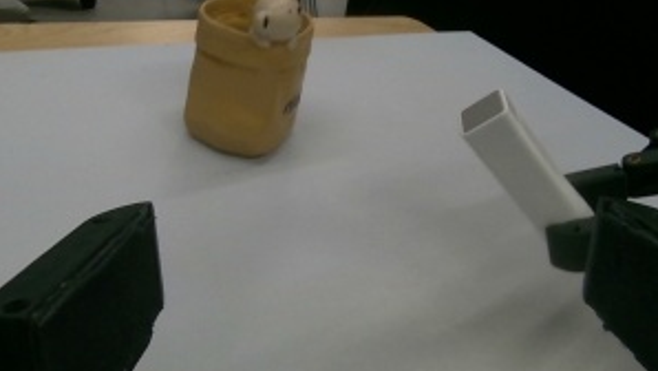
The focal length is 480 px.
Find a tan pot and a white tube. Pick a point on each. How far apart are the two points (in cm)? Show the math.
Tan pot: pixel (246, 76), depth ≈ 27.0 cm
White tube: pixel (495, 133), depth ≈ 18.0 cm
Difference in the image plane ≈ 11.6 cm
Depth difference = 27.0 - 18.0 = 9.0 cm
Distance = sqrt(difference in the image plane^2 + depth difference^2) = sqrt(11.6^2 + 9.0^2) = 14.7 cm
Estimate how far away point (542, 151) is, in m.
0.190
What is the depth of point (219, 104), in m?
0.281
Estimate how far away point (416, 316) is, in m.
0.235
